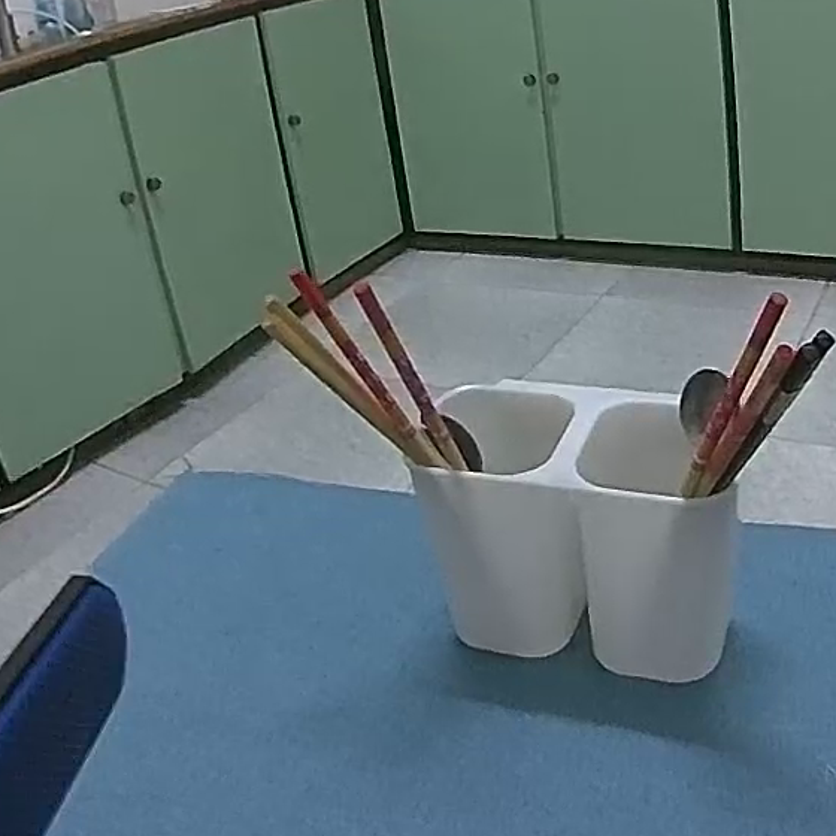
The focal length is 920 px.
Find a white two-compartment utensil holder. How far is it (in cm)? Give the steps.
Position in the image: (569, 523)
Edge pixels: (424, 516), (735, 544)
Size in the image = √((735 - 424)² + (544 - 516)²) = 312 px
Actual size ≈ 14.1 cm
Distance = focal length × actual size / size in the image = 920 × 14.1 / 312 = 41.6 cm
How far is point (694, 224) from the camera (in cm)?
215.8
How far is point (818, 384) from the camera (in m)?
1.615
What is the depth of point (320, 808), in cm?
36.6
